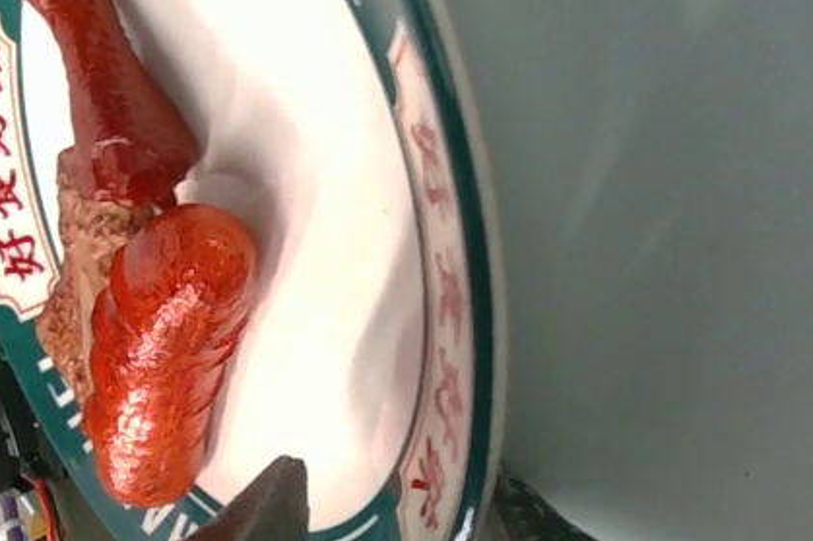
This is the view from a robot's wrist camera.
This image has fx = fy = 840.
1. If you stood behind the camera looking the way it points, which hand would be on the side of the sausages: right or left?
left
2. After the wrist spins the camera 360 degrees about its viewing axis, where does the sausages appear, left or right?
left
